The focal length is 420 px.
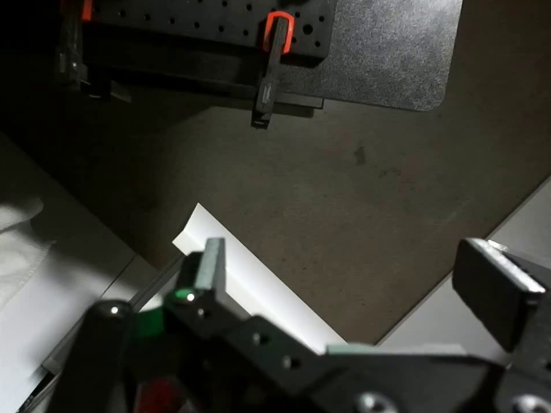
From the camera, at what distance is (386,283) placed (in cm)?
120.4

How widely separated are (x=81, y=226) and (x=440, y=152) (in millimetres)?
981

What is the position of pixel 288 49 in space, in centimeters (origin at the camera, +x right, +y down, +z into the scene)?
(1.4, -16.3, 43.7)

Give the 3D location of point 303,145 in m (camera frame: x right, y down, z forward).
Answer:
(0.077, -0.170, 1.182)

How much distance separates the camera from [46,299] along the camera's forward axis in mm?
740

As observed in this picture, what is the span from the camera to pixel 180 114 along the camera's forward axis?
1.201 m

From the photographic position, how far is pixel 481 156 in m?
1.174

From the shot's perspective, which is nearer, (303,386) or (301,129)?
(303,386)

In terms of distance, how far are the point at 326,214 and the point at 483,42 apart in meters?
0.608

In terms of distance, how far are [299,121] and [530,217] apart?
0.672 m

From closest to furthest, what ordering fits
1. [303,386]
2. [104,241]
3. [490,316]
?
[303,386] → [490,316] → [104,241]

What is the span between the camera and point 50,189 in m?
1.112

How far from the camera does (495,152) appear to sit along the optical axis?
117.3cm

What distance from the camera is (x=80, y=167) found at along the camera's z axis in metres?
1.195

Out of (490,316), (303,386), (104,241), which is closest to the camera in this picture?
(303,386)

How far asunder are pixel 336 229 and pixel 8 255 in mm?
796

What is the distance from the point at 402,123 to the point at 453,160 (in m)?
0.175

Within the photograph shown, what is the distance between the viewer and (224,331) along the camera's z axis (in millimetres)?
96

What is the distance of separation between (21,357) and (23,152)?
755 mm

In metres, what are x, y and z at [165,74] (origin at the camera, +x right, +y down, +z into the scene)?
(-0.119, -0.143, 0.450)

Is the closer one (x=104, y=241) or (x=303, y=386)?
(x=303, y=386)

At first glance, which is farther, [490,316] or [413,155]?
[413,155]

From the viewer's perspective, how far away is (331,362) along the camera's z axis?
0.087 metres
